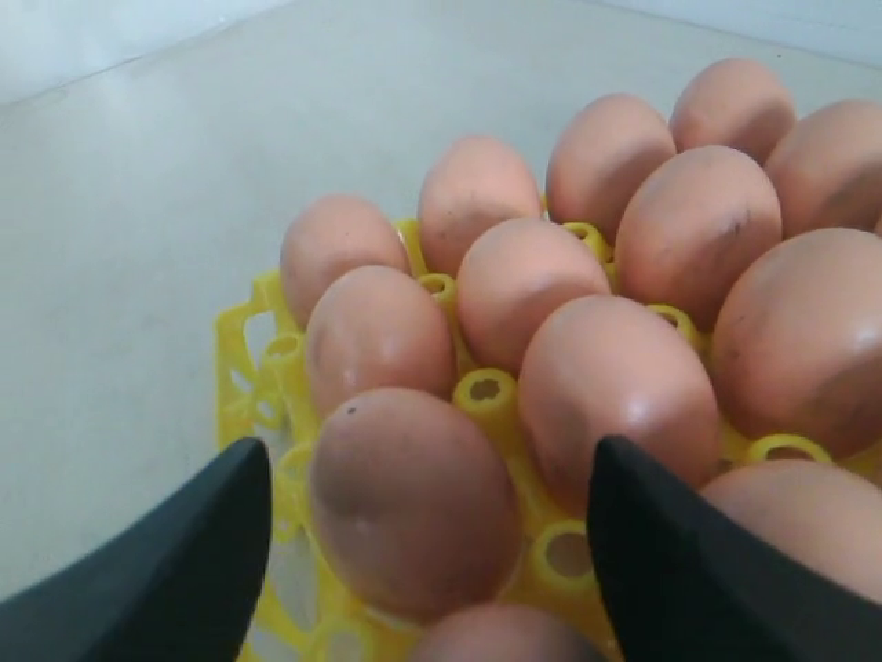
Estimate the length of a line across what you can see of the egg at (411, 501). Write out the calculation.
True span ≈ 3.9 cm
Edges: (319, 538), (504, 465)
Span in the image = √((504 - 319)² + (538 - 465)²) = 199 px
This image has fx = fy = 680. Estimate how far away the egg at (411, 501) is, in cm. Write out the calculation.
Distance = focal length · true span / span in the image = 680 · 3.9 / 199 = 13.3 cm
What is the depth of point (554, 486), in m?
0.142
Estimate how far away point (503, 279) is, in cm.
17.0
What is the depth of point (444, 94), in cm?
46.1
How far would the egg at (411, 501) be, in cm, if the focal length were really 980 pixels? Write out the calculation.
Distance = focal length · true span / span in the image = 980 · 3.9 / 199 = 19.2 cm
